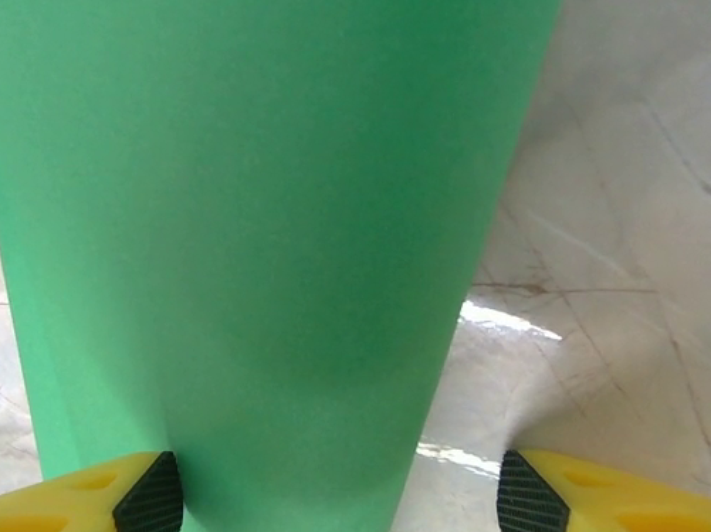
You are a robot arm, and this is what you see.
- What's the distance to point <54, 270> from the camera position? No need to be exact.
- 10 cm.
- depth of point <273, 510> relative to point <627, 511>, how much more
No need to be exact.
- 4 cm.
- the camera and point <273, 237> more than 3 cm apart? (yes/no)
- Yes.
- Point <541, 336> is how far from the camera? No need to be exact.
- 8 cm.
